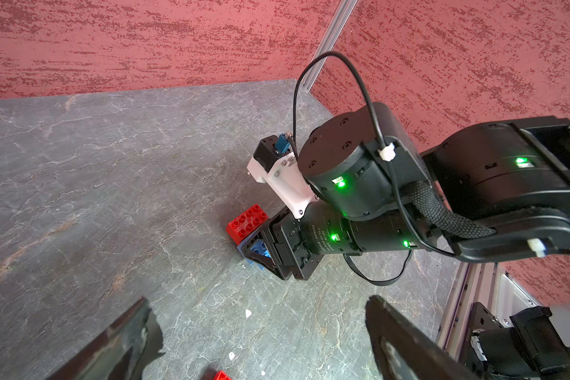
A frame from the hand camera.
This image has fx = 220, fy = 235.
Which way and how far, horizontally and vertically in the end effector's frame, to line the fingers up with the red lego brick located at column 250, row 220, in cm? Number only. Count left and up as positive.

(1.5, -11.4)

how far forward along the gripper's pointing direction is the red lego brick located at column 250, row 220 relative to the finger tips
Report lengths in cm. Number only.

22.0

